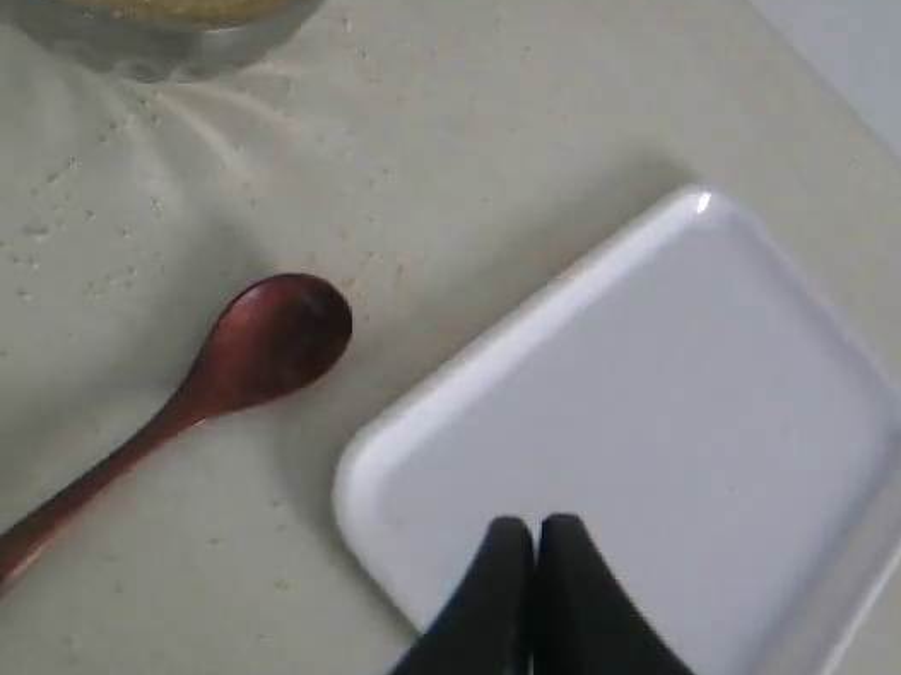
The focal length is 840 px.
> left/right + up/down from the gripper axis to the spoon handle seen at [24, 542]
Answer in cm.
15.2 cm left, 6.9 cm down
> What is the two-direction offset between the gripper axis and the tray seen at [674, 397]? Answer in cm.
6.3 cm right, 8.0 cm down
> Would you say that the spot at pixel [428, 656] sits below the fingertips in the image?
yes
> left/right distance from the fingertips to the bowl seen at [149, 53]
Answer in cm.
12.2 cm left
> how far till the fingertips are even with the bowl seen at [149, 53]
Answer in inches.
~7.3 in
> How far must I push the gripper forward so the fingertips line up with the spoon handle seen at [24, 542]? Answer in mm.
~117 mm
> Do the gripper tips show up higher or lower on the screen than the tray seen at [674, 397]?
lower
